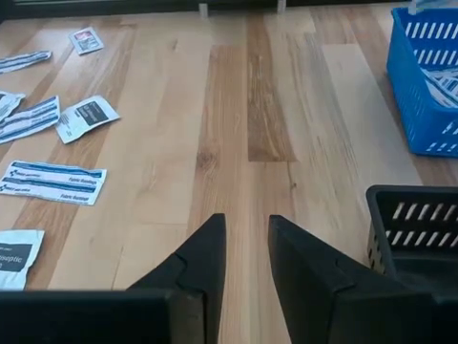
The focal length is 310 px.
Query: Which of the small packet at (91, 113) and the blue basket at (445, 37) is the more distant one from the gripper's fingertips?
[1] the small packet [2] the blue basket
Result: [2]
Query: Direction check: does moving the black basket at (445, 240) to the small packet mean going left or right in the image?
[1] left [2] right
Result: [1]
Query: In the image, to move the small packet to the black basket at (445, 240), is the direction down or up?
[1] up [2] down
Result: [2]
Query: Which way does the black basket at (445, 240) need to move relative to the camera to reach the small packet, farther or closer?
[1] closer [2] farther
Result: [2]
